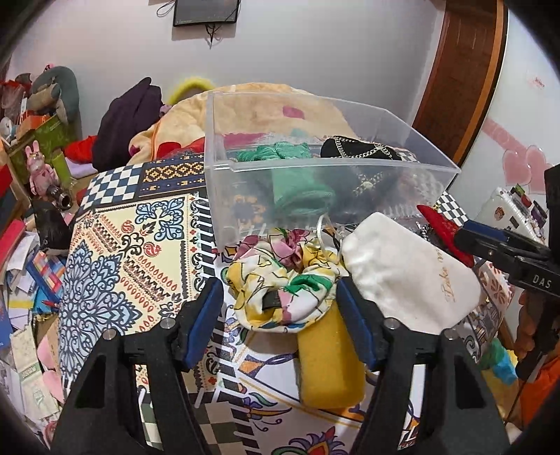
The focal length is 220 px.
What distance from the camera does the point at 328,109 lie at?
254mm

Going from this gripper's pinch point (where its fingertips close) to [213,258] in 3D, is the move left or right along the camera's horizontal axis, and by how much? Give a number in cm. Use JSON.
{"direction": "left", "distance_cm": 5.1}

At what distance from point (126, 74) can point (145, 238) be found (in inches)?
60.87

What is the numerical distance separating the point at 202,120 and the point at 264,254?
0.644 metres

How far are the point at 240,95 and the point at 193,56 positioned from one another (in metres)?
1.346

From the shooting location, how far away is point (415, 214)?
0.731ft

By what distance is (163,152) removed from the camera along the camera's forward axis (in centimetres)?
49.3

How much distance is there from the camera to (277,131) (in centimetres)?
25.6

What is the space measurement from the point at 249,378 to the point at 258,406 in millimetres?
19

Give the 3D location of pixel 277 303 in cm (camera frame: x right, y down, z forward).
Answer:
(-0.2, 3.7, 9.8)

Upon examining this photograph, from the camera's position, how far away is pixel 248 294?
10.5cm

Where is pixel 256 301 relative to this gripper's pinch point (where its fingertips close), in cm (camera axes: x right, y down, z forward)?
(-1.2, 0.2, -3.0)

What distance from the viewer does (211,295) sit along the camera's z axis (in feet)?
0.321

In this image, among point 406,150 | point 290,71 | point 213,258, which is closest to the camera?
point 213,258

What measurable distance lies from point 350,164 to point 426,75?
97.59 inches

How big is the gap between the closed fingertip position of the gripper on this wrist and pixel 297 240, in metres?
0.035

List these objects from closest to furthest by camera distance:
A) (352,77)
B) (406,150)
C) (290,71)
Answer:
(406,150) < (290,71) < (352,77)

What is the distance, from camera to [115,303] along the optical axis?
0.117 meters

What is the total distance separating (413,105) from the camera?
1.743 metres

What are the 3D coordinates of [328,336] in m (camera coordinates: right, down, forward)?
(0.024, 0.055, 0.096)

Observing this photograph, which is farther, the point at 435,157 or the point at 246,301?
the point at 435,157

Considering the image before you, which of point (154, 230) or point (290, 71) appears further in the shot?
point (290, 71)

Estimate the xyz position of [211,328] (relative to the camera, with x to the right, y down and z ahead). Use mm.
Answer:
(-33, 49, 91)

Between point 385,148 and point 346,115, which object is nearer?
point 385,148

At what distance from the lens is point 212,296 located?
0.321 feet

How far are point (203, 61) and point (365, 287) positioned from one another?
1.563 metres

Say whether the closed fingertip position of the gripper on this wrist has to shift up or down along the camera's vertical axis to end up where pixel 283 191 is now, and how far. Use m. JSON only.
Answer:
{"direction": "up", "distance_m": 0.056}
